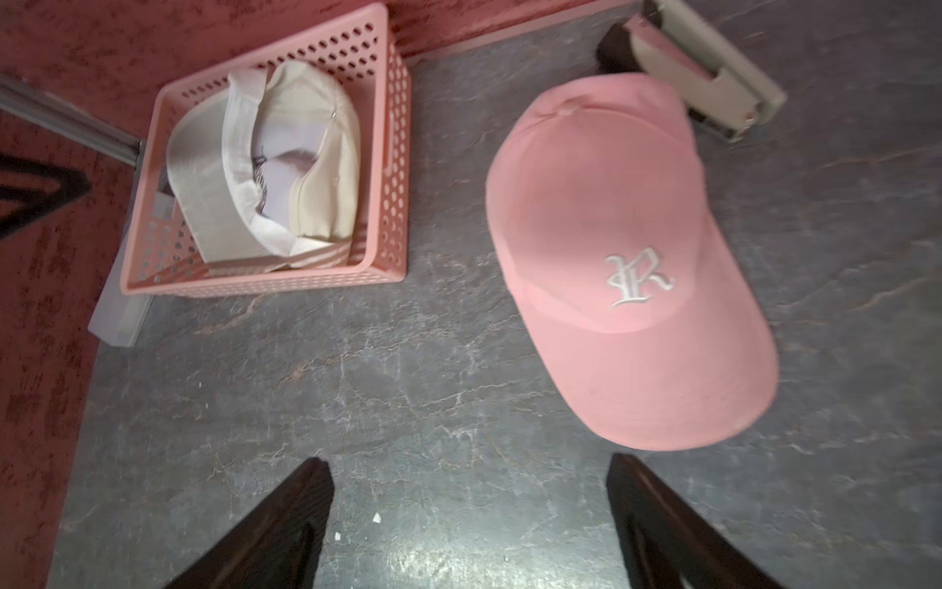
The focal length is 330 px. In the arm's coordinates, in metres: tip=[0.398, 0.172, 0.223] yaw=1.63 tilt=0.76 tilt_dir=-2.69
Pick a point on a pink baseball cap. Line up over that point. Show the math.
Pink baseball cap: at (611, 230)
Going straight down, the gripper lands at: (548, 406)
Offset right in the image ≈ 0.053 m
Offset up in the image ≈ 0.108 m
Image right, in the arm's axes = (cos(yaw), sin(yaw)) = (cos(1.63), sin(1.63)) = (-0.059, 0.998)
Image up, in the arm's axes = (-sin(yaw), cos(yaw)) = (-0.998, -0.059)
Move = offset right · image right + offset up · image up = 0.053 · (-0.059, 0.998) + 0.108 · (-0.998, -0.059) = (-0.111, 0.047) m
Goal = tip + move = (0.398, 0.172) + (-0.111, 0.047) = (0.287, 0.219) m
Length of the move = √((-0.111)² + 0.047²) = 0.121 m
Lined up before the move (within 0.02 m)? 0.121 ≥ 0.02, so no
